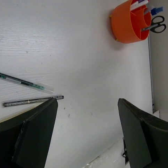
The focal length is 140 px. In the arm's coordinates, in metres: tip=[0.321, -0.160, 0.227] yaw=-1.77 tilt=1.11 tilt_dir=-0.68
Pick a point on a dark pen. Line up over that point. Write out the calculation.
Dark pen: at (32, 101)
Spot straight below the gripper: (24, 95)
Offset right in the picture ~ 0.018 m
Offset up in the picture ~ -0.014 m
Picture right, in the arm's axes = (cos(yaw), sin(yaw)) = (cos(-1.77), sin(-1.77)) = (-0.198, -0.980)
Picture up, in the arm's axes = (-sin(yaw), cos(yaw)) = (0.980, -0.198)
Move = offset right * picture right + offset up * picture up = 0.018 * (-0.198, -0.980) + (-0.014) * (0.980, -0.198) = (-0.017, -0.015) m
Target = tip + move = (0.321, -0.160) + (-0.017, -0.015) = (0.304, -0.175) m
Length of the move = sqrt((-0.017)**2 + (-0.015)**2) = 0.023 m
Lined up before the move (within 0.02 m)? 0.023 >= 0.02, so no
